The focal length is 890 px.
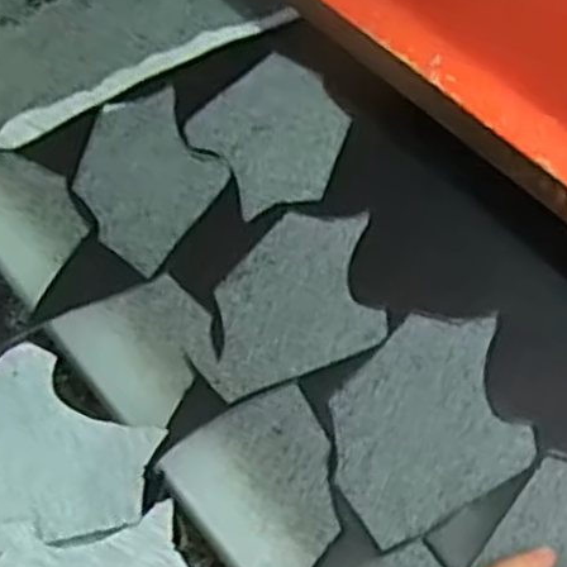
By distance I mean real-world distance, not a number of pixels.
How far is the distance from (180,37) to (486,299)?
0.959 feet

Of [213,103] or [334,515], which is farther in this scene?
[213,103]

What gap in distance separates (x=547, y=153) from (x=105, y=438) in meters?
0.28

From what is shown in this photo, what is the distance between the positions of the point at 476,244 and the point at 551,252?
4.4cm

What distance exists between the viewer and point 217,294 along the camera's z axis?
20.12 inches

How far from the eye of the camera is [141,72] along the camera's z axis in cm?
61.5

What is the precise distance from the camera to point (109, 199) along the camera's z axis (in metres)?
0.56

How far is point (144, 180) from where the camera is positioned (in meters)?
0.57

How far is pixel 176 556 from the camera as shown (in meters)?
0.45

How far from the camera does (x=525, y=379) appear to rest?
18.58 inches

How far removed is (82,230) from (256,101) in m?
0.15

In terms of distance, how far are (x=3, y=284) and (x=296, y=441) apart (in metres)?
0.22

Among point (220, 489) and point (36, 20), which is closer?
point (220, 489)

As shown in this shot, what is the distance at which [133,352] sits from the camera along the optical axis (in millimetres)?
489

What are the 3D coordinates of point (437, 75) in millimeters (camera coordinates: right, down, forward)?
(89, -120, 515)

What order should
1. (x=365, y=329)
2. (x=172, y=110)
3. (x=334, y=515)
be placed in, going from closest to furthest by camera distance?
(x=334, y=515)
(x=365, y=329)
(x=172, y=110)

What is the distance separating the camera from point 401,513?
43.1 cm

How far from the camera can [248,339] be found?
19.40 inches

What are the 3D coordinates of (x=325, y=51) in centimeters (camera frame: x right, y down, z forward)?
(3.0, -15.6, 61.1)

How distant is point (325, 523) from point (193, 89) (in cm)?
31.6

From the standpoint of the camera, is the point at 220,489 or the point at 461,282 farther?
the point at 461,282

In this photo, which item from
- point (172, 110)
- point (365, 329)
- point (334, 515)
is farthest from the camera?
point (172, 110)

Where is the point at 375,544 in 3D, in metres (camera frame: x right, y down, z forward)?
(0.044, 0.127, 0.421)
